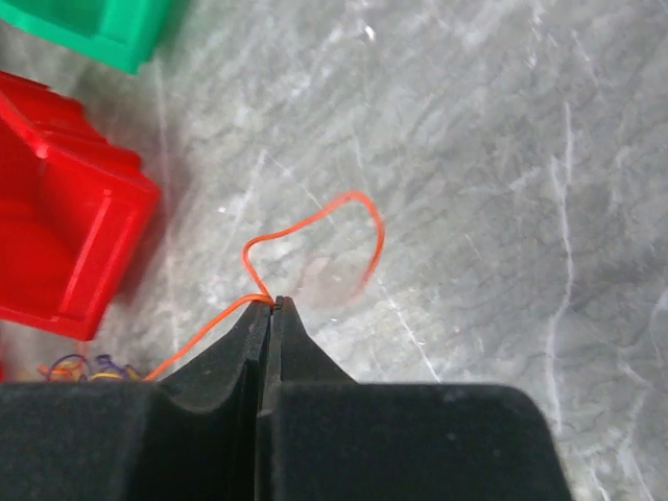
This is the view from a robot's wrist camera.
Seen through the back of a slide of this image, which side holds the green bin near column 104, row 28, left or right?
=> right
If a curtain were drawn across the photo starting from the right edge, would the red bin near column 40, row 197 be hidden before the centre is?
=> no
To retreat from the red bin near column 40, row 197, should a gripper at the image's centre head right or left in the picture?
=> right
